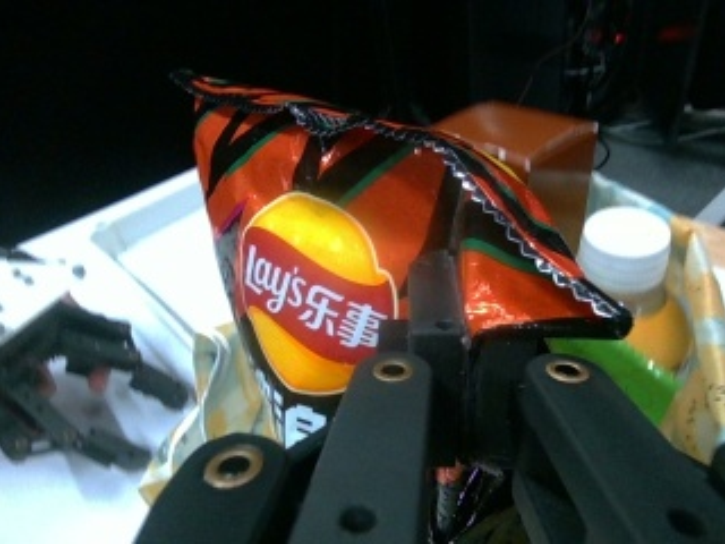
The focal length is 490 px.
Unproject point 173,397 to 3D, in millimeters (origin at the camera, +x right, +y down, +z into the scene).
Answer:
(-128, 86, 347)

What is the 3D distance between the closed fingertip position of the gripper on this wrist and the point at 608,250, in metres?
0.085

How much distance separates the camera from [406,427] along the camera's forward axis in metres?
0.061

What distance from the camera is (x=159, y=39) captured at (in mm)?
1183

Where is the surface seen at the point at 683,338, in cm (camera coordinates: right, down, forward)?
(11.9, 2.5, 17.3)

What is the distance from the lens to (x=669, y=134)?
1.530 m

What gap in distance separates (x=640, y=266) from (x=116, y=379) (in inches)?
14.92

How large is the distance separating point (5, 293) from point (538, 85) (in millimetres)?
1615

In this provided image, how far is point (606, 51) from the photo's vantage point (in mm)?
1748

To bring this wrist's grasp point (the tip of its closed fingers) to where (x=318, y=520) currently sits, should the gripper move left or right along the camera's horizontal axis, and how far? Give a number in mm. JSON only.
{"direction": "left", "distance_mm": 22}

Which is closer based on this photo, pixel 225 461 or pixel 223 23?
pixel 225 461

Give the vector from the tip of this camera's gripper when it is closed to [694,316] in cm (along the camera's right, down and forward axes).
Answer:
(10.3, 1.0, 5.8)

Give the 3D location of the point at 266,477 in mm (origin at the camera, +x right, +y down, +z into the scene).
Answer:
(-11, 23, 57)

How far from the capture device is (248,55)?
1329 millimetres

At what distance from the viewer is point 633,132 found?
1851mm

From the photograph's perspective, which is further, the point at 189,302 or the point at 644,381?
the point at 189,302

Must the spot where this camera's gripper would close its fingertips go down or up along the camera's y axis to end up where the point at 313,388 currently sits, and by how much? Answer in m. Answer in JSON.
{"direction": "down", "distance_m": 0.026}

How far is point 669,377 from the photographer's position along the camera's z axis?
14.3 cm

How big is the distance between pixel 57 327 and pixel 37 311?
5.1 centimetres

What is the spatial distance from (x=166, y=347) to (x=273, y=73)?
1.152 metres

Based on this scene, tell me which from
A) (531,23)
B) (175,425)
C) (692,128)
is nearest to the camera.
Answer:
(175,425)

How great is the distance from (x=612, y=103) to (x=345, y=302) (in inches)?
83.47

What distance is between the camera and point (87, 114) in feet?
3.781

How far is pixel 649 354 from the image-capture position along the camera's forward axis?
17.2 centimetres

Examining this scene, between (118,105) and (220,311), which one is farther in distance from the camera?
(118,105)

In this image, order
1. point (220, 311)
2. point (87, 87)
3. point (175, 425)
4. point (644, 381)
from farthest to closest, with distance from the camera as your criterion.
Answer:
point (87, 87)
point (220, 311)
point (175, 425)
point (644, 381)

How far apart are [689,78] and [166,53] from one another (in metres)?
1.435
